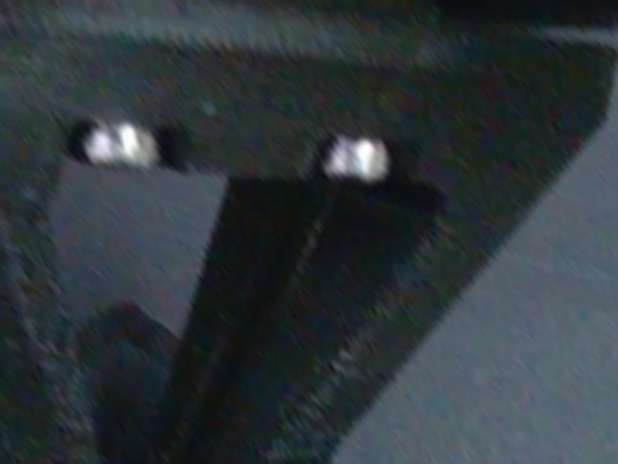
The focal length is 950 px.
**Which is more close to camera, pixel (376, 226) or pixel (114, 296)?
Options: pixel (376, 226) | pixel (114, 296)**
pixel (376, 226)

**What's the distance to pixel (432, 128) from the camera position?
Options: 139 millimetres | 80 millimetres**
80 millimetres

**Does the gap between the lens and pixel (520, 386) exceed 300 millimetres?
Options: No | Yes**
No

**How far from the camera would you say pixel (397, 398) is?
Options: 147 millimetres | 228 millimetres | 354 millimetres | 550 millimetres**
147 millimetres

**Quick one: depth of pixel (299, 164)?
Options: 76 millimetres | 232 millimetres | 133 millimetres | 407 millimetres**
76 millimetres

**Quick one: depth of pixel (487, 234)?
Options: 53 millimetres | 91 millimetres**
91 millimetres

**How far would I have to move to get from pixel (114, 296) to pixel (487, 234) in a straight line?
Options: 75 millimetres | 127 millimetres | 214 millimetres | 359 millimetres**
75 millimetres

